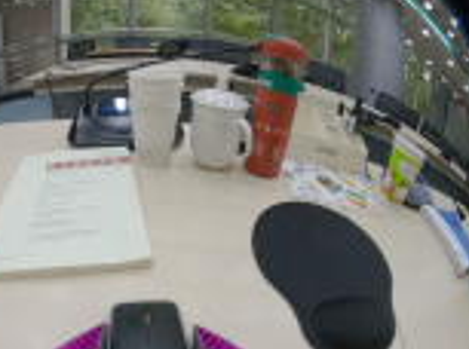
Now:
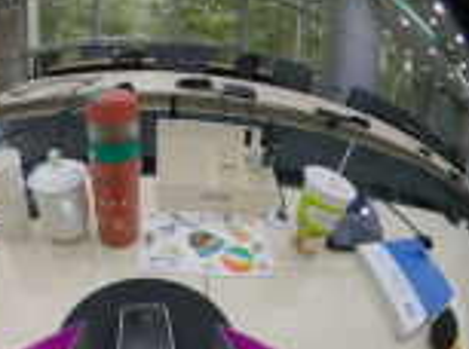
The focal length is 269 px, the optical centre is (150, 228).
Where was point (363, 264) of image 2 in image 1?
[427, 219]
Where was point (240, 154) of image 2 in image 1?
[337, 121]
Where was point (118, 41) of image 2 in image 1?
[153, 32]
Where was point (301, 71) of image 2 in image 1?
[333, 73]
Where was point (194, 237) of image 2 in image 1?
[321, 178]
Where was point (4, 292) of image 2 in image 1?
[165, 207]
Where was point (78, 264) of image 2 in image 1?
[237, 187]
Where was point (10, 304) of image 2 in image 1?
[179, 218]
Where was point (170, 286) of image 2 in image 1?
[325, 209]
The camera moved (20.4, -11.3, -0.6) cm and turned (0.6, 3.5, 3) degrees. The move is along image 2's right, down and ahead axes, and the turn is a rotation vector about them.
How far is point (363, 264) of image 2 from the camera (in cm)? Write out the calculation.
In image 1: (427, 219)
Lens distortion: too large to triangulate
Depth by eye ~ 37.1 cm
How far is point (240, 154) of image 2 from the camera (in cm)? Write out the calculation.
In image 1: (337, 121)
Lens distortion: too large to triangulate
Depth by eye ~ 49.2 cm
